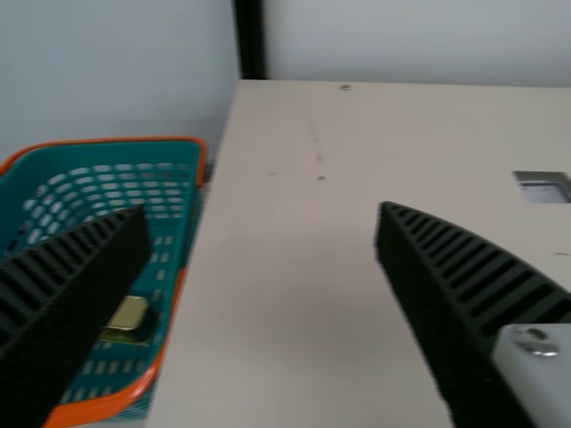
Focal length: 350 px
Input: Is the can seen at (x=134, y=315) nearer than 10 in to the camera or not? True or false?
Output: False
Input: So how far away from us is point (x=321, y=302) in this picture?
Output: Around 12 in
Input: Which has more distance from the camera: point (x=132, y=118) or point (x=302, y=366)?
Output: Point (x=132, y=118)
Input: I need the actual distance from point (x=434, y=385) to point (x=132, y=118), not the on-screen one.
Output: Around 26 in
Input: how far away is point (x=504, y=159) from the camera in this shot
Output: Around 17 in
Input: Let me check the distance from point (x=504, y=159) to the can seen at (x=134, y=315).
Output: Around 21 in
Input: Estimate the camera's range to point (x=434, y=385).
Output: Around 10 in
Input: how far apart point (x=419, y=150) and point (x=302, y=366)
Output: Around 12 in
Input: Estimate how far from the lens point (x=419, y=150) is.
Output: Around 17 in
